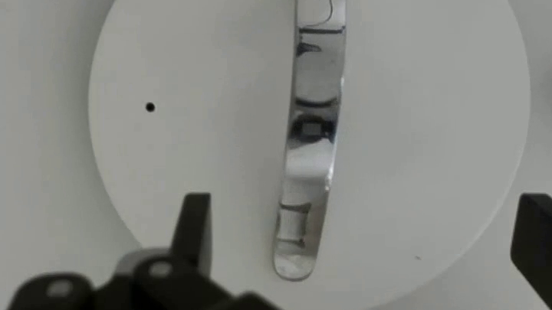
[INFO] the whole lid at 212,50 depth estimate: 25.6 centimeters.
[INFO] depth of pixel 175,197: 27.0 centimeters.
[INFO] spatial distance pixel 501,102 to the whole lid at 212,50: 13.6 centimeters.
[INFO] range to pixel 520,36: 25.6 centimeters.
[INFO] pixel 346,118 camera distance: 26.5 centimeters.
[INFO] depth at pixel 312,81: 24.0 centimeters.
[INFO] pixel 82,125 distance to camera: 27.5 centimeters.
